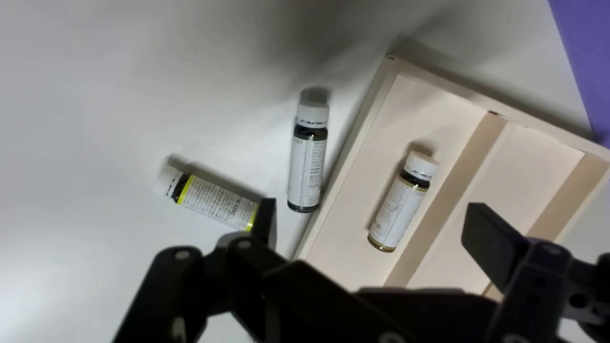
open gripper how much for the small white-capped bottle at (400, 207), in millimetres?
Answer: Around 24 millimeters.
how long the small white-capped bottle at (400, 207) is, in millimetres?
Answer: Around 80 millimeters.
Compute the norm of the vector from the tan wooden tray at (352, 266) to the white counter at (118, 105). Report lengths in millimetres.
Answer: Around 220 millimeters.
